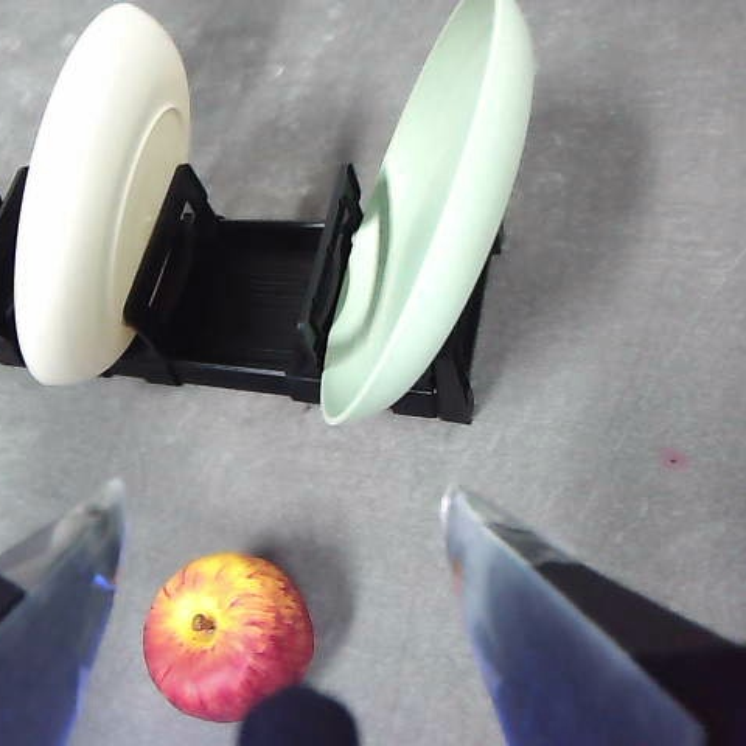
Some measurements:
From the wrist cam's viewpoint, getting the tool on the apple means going down.
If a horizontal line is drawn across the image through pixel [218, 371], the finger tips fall below it.
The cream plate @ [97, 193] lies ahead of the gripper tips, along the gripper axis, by 187 millimetres.
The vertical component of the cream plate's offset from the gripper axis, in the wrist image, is 35 millimetres up.
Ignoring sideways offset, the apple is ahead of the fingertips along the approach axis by 119 millimetres.
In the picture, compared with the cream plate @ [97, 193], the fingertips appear lower.
